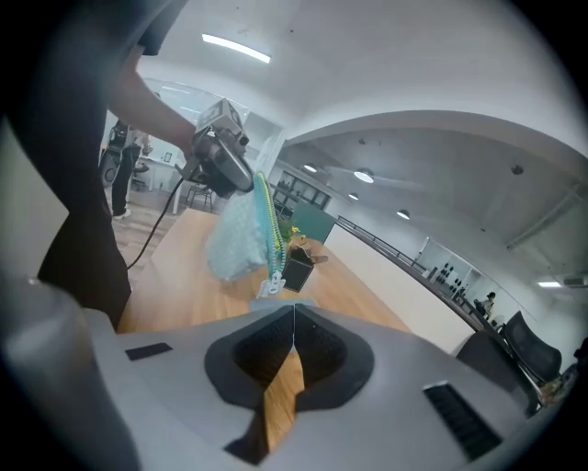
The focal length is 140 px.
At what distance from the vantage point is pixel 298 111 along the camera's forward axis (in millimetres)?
2511

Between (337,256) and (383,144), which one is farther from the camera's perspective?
(383,144)

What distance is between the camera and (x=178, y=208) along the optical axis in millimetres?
1934

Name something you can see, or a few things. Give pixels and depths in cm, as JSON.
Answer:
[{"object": "pouch", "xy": [233, 235], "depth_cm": 19.5}]

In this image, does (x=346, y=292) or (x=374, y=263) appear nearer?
(x=346, y=292)

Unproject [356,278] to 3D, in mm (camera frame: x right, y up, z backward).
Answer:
(387, -267, -814)

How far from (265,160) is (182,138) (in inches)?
132.32

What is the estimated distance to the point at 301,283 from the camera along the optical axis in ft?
1.514

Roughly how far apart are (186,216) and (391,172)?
4.612 metres

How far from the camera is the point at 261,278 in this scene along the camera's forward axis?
45.9cm

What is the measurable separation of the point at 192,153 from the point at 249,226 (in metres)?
0.167

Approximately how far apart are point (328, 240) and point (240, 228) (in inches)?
39.93

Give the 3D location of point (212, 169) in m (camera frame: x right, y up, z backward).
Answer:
(-0.154, 0.123, -0.221)

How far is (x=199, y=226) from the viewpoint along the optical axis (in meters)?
0.561

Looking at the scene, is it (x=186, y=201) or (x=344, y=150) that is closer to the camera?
(x=186, y=201)

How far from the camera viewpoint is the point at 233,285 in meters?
0.371

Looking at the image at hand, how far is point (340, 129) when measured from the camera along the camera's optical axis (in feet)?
5.340

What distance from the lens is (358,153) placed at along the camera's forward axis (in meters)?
3.328
